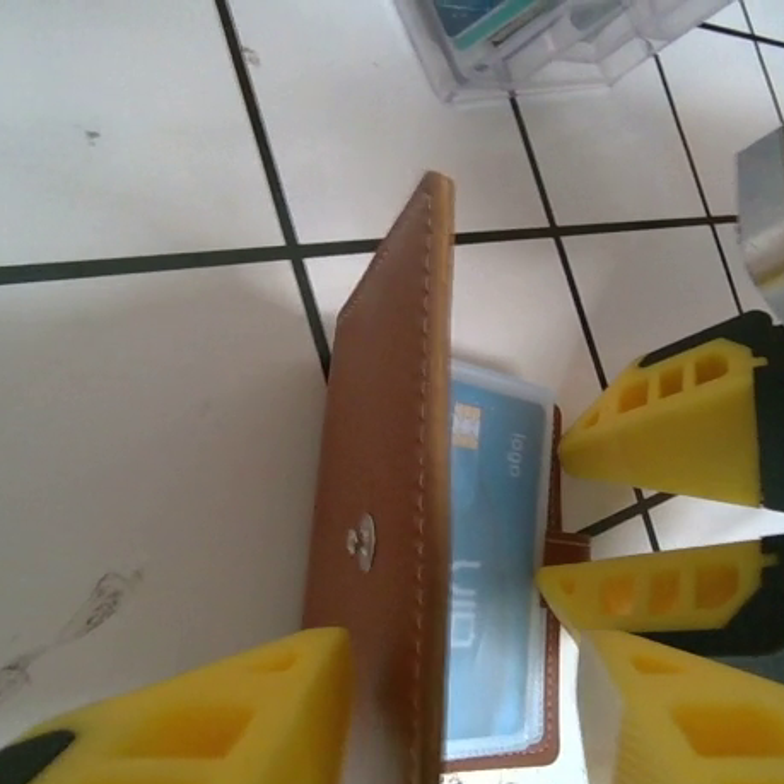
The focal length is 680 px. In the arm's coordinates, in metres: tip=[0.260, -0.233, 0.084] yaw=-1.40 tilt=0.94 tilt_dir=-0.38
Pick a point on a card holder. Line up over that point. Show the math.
Card holder: at (380, 542)
Where the gripper would land: (269, 643)
Error right in the picture: about -0.007 m (measured in the arm's xy plane; from this camera angle, the point appears right of the landing spot)
Error up in the picture: about 0.016 m
Picture right, in the arm's axes = (cos(yaw), sin(yaw)) = (cos(-1.40), sin(-1.40)) = (0.170, -0.985)
Picture up, in the arm's axes = (-sin(yaw), cos(yaw)) = (0.985, 0.170)
Move = error right * picture right + error up * picture up = -0.007 * (0.170, -0.985) + 0.016 * (0.985, 0.170) = (0.015, 0.010) m
Goal = tip + move = (0.260, -0.233) + (0.015, 0.010) = (0.275, -0.223) m
Distance to move = sqrt(0.015^2 + 0.010^2) = 0.018 m
Lined up before the move (within 0.02 m)? 0.018 < 0.02, so yes
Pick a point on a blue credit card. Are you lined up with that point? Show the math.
Blue credit card: at (497, 431)
Where the gripper would land: (269, 643)
Error right in the picture: about 0.050 m
Error up in the picture: about 0.053 m
Picture right, in the arm's axes = (cos(yaw), sin(yaw)) = (cos(-1.40), sin(-1.40)) = (0.170, -0.985)
Picture up, in the arm's axes = (-sin(yaw), cos(yaw)) = (0.985, 0.170)
Move = error right * picture right + error up * picture up = 0.050 * (0.170, -0.985) + 0.053 * (0.985, 0.170) = (0.061, -0.040) m
Goal = tip + move = (0.260, -0.233) + (0.061, -0.040) = (0.321, -0.273) m
Distance to move = sqrt(0.061^2 + (-0.040)^2) = 0.073 m
Lined up (within 0.02 m)? 0.073 >= 0.02, so no
